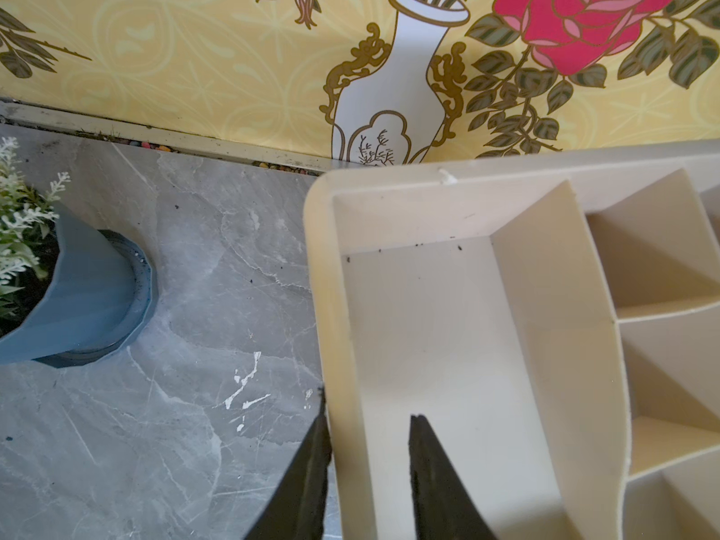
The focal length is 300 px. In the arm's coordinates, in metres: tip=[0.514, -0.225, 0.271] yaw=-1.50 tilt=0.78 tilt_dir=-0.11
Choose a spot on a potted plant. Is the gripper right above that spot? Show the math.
Potted plant: at (25, 289)
Going straight down, the gripper lands at: (366, 432)
Offset right in the picture ≈ -0.209 m
Offset up in the picture ≈ 0.064 m
Picture right, in the arm's axes = (cos(yaw), sin(yaw)) = (cos(-1.50), sin(-1.50)) = (0.071, -0.997)
Picture up, in the arm's axes = (-sin(yaw), cos(yaw)) = (0.997, 0.071)
Move = offset right × picture right + offset up × picture up = -0.209 × (0.071, -0.997) + 0.064 × (0.997, 0.071) = (0.049, 0.213) m
Target = tip + move = (0.514, -0.225) + (0.049, 0.213) = (0.563, -0.012) m
Length of the move = √(0.049² + 0.213²) = 0.219 m
Lined up (within 0.02 m)? 0.219 ≥ 0.02, so no
